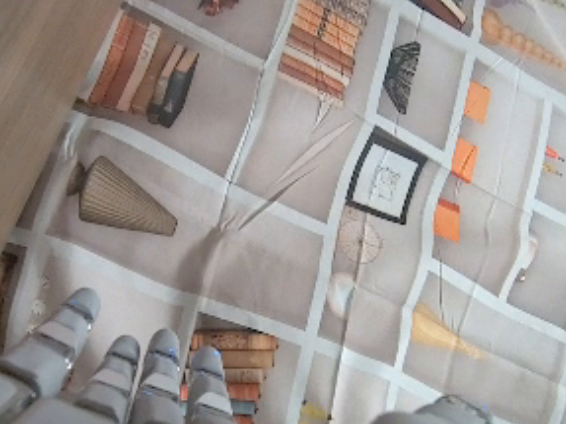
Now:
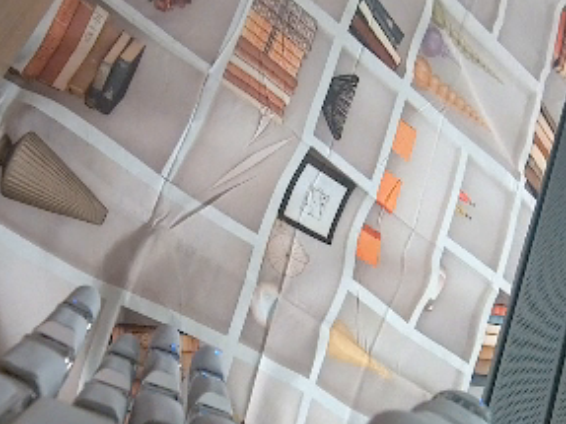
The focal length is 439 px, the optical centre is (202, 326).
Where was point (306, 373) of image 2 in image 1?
[391, 361]
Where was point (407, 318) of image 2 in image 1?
[497, 292]
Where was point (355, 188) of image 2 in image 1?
[427, 161]
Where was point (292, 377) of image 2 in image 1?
[376, 366]
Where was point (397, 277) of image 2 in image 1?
[482, 249]
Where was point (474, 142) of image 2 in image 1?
[558, 91]
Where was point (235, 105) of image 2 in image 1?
[293, 96]
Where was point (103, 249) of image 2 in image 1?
[176, 259]
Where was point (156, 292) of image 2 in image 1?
[231, 295]
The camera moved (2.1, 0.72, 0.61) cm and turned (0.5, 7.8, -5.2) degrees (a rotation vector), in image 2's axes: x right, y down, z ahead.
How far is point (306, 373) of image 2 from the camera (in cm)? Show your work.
In image 1: (391, 361)
Lens distortion: small
Without the rotation = (391, 361) rotated by (-0.5, -7.8, 5.2) degrees = (320, 377)
Shift in x = 320 − 306 = 14 px
Pixels from centre = 320 − 202 = 118 px
Depth = (focal length × move right − pixels from centre × move ahead) / shift = (439 × 2.1 − 118 × 0.61) / 14 = (921.9 − 71.98) / 14 = 849.92 / 14 = 60.7 cm
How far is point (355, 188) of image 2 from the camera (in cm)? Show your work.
In image 1: (427, 161)
Lens distortion: small, but non-square pixels can throw off triangulation
Depth by eye ≈ 68.6 cm
